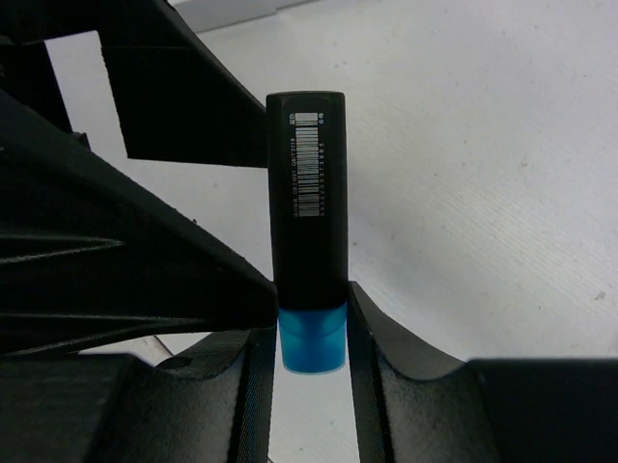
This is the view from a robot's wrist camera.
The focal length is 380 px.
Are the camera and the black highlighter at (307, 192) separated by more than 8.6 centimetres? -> Yes.
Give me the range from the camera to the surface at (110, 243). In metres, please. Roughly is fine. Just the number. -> 0.07
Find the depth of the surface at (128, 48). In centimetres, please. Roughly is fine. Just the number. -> 14
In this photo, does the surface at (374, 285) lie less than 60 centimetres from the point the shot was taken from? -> Yes.
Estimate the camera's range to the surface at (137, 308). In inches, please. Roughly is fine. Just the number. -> 3
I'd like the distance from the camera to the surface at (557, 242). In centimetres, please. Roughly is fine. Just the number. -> 26
